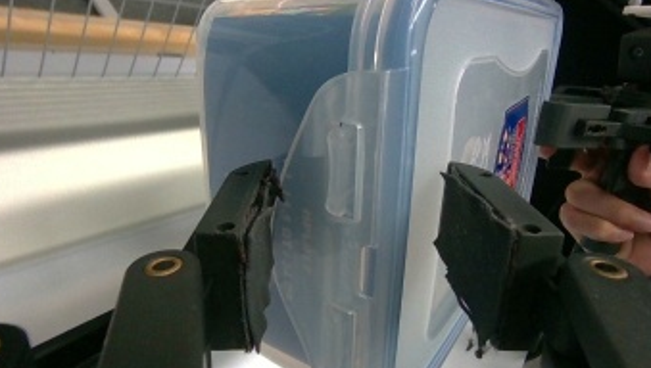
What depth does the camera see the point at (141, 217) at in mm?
296
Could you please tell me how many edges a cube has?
A cube has twelve edges.
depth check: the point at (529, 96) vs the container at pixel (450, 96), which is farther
point at (529, 96)
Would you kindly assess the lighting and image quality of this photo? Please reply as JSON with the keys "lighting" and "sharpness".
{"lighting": "bright on the pale surface at the left, with dark areas at the right", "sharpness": "somewhat soft and low in detail"}
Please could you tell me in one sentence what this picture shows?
It shows a black gripper with its jaws on either side of a translucent plastic container, with a person's hand at the right.
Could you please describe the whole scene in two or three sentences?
Two black gripper jaws with ragged dark padding are positioned on either side of a translucent plastic container with a bluish tint and a clear lid. A hand holding a black device is visible at the right edge. On the left there is a pale surface, with a wire grid and a wood-coloured strip above it.
